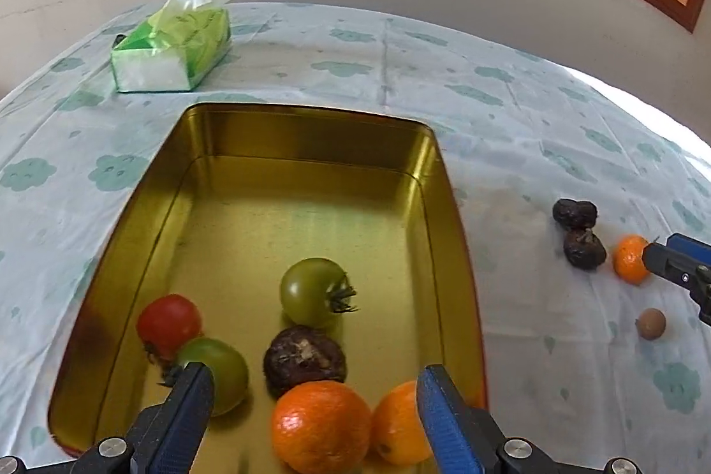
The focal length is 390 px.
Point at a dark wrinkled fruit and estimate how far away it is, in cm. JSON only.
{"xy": [303, 354], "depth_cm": 16.9}
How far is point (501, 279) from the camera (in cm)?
23.9
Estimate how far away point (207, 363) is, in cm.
16.1
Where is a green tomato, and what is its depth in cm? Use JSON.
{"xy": [317, 291], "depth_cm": 18.8}
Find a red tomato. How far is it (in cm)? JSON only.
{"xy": [171, 319], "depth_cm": 17.8}
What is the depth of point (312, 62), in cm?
41.2
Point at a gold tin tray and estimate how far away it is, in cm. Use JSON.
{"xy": [246, 190], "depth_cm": 26.9}
